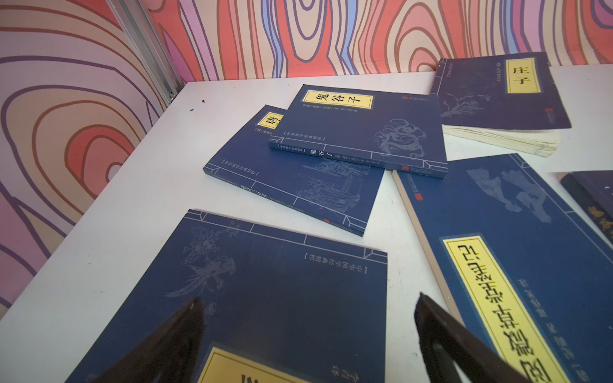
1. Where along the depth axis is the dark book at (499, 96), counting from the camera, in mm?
267 mm
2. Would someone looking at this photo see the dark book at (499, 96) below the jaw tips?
no
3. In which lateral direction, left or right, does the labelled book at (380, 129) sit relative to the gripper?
right
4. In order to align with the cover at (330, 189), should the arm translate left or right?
right
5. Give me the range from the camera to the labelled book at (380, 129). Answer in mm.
244 mm
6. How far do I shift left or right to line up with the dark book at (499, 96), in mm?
240 mm to the right
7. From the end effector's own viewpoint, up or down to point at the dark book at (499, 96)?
up
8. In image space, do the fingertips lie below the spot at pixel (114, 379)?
no
